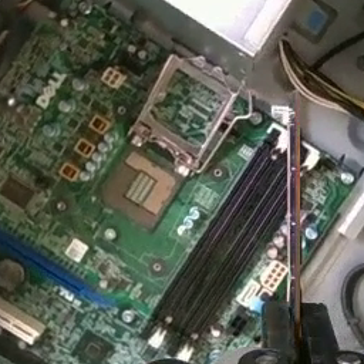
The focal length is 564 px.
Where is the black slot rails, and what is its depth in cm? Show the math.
Pixel: (223, 239)
Opposite edges: (203, 235), (248, 264)
Size in the image = √((248 - 203)² + (264 - 235)²) = 54 px
Actual size ≈ 3.5 cm
Depth = focal length · actual size / size in the image = 564 · 3.5 / 54 = 36.6 cm
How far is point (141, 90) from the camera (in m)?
0.365
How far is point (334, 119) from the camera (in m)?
0.378
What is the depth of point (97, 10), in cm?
36.2
